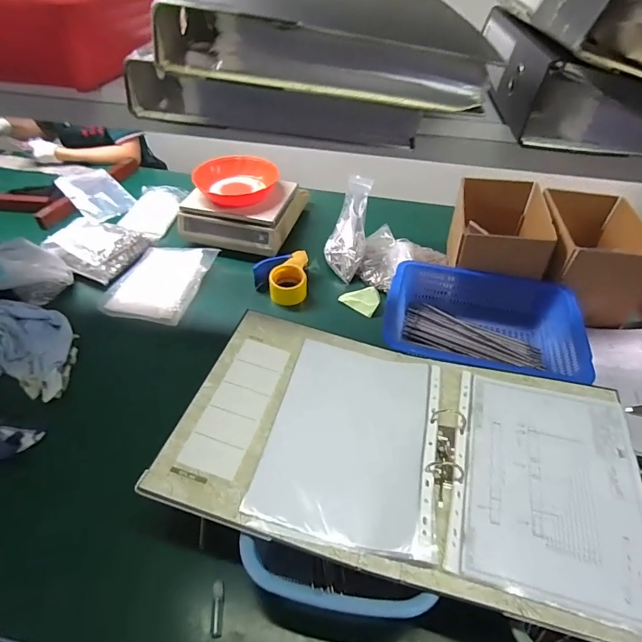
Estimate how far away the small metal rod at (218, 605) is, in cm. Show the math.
Edges: (219, 579), (216, 638)
True span ≈ 7.4 cm
Apparent span = √((219 - 216)² + (638 - 579)²) = 59 px
Focal length ≈ 420 px
Distance from the camera = focal length · true span / apparent span = 420 · 7.4 / 59 = 52.7 cm
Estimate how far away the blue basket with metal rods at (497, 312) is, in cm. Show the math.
Edges: (384, 304), (588, 337)
True span ≈ 41.6 cm
Apparent span = √((588 - 384)² + (337 - 304)²) = 207 px
Distance from the camera = focal length · true span / apparent span = 420 · 41.6 / 207 = 84.4 cm
